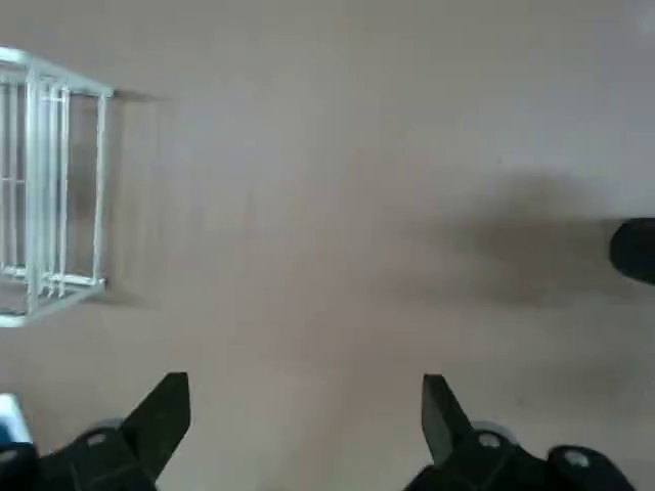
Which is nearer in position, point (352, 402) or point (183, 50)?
point (183, 50)

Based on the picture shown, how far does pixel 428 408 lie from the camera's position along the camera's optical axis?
0.135m

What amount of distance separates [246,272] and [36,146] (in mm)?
318

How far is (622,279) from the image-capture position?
62.2cm

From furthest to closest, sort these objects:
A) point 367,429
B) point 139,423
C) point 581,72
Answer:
point 367,429
point 581,72
point 139,423

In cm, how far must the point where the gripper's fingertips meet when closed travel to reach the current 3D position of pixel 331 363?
52.4

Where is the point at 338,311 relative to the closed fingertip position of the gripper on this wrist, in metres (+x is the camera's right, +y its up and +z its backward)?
(0.023, -0.047, -0.489)

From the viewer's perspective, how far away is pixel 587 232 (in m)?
0.612

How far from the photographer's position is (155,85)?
0.595m

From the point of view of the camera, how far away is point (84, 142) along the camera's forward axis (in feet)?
2.011

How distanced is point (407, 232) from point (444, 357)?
218 mm

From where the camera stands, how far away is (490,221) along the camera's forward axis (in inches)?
24.17

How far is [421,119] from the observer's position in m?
0.592

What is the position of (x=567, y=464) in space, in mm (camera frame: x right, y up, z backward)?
(53, -47, -87)

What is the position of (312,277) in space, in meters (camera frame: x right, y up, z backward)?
(-0.027, -0.043, -0.638)

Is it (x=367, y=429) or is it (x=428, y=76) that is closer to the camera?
(x=428, y=76)

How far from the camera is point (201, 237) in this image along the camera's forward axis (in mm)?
633

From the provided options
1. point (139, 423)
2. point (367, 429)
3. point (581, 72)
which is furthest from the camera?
point (367, 429)

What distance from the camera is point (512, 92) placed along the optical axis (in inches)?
22.91

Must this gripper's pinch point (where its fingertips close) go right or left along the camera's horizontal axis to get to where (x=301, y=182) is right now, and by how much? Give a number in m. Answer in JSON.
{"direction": "left", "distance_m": 0.035}

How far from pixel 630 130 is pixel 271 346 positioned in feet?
2.114

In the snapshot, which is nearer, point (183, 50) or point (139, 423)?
point (139, 423)

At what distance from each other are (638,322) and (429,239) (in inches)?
14.37

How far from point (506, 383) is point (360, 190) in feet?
1.313

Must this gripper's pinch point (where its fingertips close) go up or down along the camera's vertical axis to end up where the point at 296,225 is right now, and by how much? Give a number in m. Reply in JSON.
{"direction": "up", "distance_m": 0.091}

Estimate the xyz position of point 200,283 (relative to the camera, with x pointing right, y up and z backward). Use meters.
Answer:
(-0.210, -0.053, -0.645)

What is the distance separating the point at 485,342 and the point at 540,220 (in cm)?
21.2
